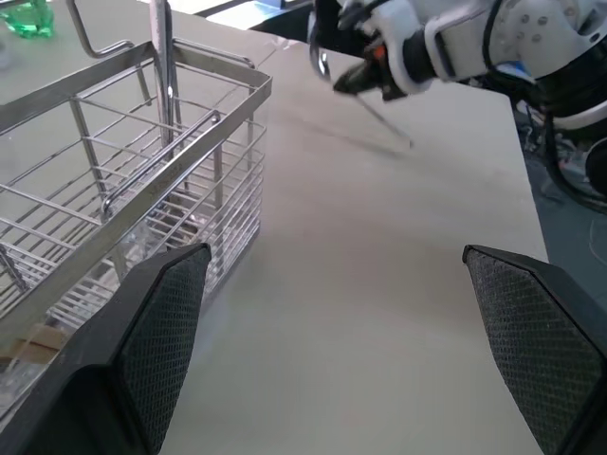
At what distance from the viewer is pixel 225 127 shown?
7.21 inches

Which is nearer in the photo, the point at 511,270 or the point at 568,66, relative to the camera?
the point at 511,270

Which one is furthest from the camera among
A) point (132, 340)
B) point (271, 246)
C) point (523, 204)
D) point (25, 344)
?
point (523, 204)

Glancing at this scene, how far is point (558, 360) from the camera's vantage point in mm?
65

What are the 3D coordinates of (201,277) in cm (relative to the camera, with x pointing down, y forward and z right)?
(1.3, 9.8, -2.6)

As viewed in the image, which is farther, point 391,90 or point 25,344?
point 391,90

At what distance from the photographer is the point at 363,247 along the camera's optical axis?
0.320m

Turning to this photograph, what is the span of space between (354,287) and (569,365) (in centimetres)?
22.7

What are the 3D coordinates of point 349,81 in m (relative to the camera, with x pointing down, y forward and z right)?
(-0.144, 0.369, 0.046)

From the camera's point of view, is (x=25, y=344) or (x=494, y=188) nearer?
(x=25, y=344)

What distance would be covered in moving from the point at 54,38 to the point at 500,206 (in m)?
0.634

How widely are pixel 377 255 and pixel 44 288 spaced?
0.817 ft

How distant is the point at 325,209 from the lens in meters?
0.350

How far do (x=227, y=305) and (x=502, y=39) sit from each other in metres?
0.279

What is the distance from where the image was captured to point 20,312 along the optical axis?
4.15 inches

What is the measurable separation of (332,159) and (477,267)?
0.322m

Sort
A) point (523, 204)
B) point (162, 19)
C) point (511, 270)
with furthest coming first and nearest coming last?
point (523, 204) → point (162, 19) → point (511, 270)

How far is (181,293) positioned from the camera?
8.2 cm

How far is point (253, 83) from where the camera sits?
22.7 cm

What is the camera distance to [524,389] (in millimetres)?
75

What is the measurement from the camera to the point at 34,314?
11.0 cm

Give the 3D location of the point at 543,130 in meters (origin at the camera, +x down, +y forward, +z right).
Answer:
(-0.084, 0.320, 0.207)

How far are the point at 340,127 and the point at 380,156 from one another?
6.7cm
